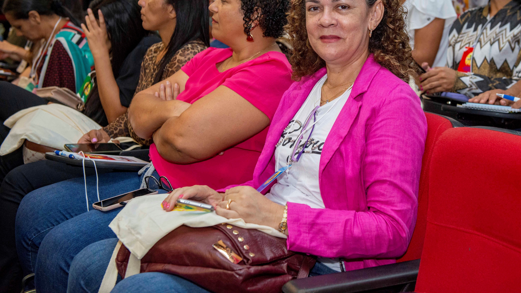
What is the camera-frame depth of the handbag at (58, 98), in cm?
297.0
